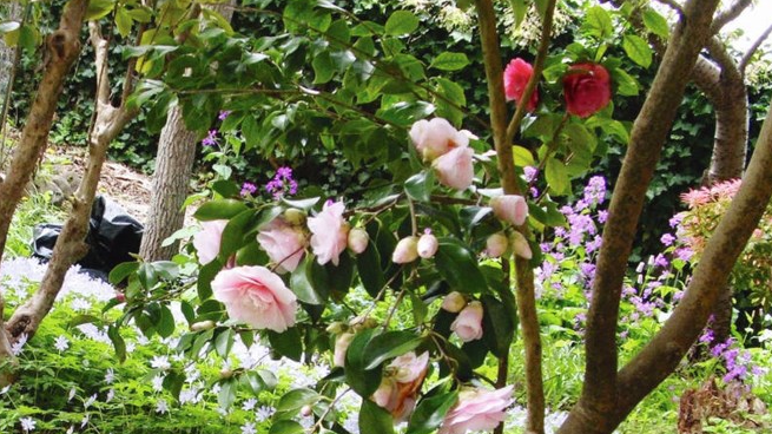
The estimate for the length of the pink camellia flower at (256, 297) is 0.11 metres.
